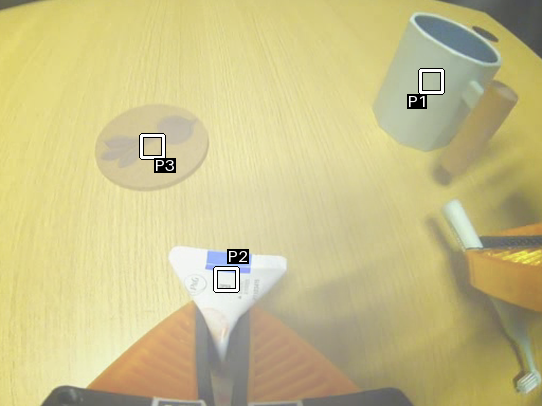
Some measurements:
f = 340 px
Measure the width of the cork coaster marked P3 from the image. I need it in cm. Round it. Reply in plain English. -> Something like 8 centimetres.
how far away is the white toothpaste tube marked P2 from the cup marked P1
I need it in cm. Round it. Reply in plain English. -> Best guess: 17 centimetres.
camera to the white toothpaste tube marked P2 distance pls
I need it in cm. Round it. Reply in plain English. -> About 13 centimetres from the camera.
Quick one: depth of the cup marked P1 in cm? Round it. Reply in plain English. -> I'd say 17 centimetres.
